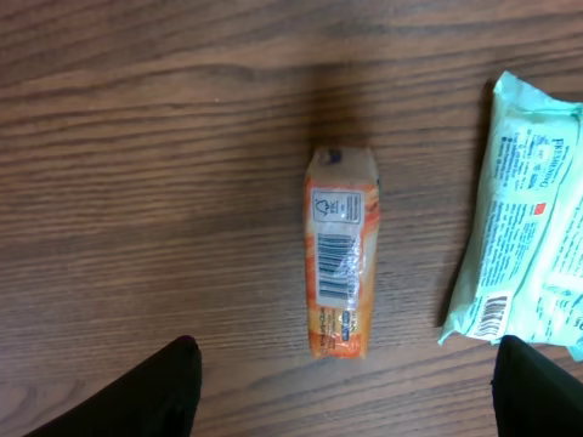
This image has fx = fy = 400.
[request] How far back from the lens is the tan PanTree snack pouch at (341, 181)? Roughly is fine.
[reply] 0.13m
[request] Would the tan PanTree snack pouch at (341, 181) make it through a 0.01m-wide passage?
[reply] Nope
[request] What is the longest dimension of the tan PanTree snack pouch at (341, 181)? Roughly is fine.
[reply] 0.08m
